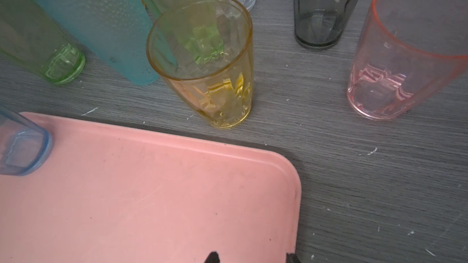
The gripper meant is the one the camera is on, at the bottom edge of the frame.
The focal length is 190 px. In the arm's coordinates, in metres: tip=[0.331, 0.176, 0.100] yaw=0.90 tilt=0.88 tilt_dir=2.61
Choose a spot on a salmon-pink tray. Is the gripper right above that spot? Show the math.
Salmon-pink tray: pixel (107, 228)
Spot straight below the gripper: (268, 251)
Offset right in the picture ≈ -0.162 m
Offset up in the picture ≈ 0.019 m
Picture right, in the arm's axes = (cos(yaw), sin(yaw)) = (cos(0.90), sin(0.90)) = (0.622, 0.783)
Picture up, in the arm's axes = (-sin(yaw), cos(yaw)) = (-0.783, 0.622)
Move = offset right * picture right + offset up * picture up = -0.162 * (0.622, 0.783) + 0.019 * (-0.783, 0.622) = (-0.116, -0.115) m
Goal = tip + move = (0.331, 0.176) + (-0.116, -0.115) = (0.215, 0.061) m
Length of the move = sqrt((-0.116)^2 + (-0.115)^2) = 0.163 m
Lined up (within 0.02 m)? 0.163 >= 0.02, so no
